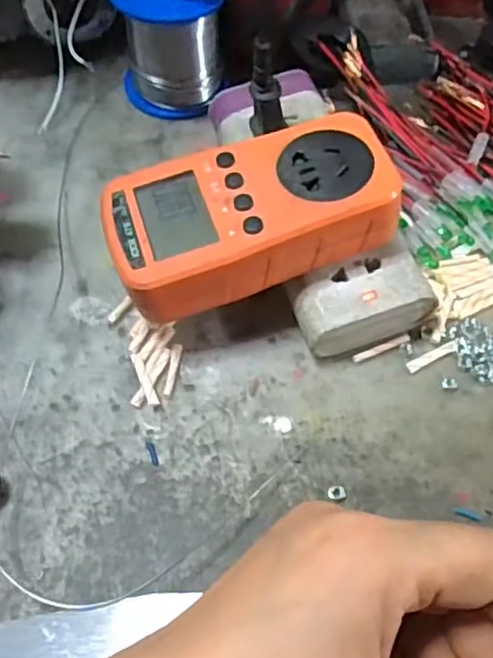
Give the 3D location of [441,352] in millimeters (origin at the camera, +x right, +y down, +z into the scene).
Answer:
(94, 11, 295)

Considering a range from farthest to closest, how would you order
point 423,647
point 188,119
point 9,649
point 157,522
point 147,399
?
point 188,119 → point 147,399 → point 157,522 → point 9,649 → point 423,647

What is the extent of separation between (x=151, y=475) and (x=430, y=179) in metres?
0.218

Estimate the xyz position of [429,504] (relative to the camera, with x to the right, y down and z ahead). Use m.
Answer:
(0.079, 0.075, 0.257)

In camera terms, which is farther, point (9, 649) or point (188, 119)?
point (188, 119)

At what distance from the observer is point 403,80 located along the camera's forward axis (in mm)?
406

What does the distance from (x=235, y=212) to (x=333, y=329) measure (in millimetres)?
67

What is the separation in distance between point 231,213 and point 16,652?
0.190 metres

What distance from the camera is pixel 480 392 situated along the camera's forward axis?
28.7 centimetres

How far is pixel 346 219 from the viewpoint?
26.6cm

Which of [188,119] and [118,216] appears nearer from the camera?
[118,216]

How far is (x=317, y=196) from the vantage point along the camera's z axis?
0.270 meters

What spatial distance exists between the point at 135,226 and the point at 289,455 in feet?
0.397

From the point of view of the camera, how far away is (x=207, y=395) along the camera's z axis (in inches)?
11.24

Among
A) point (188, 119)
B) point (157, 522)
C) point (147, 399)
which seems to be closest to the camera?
point (157, 522)

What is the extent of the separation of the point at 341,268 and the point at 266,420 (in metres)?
0.080

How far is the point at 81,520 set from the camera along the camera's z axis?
9.92 inches

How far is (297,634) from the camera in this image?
131 mm

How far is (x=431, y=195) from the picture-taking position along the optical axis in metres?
0.336

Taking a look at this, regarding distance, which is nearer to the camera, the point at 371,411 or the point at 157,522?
the point at 157,522

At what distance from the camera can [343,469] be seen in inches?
10.45

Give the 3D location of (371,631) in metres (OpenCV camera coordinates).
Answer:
(0.029, 0.069, 0.135)

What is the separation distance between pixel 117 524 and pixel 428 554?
0.489ft
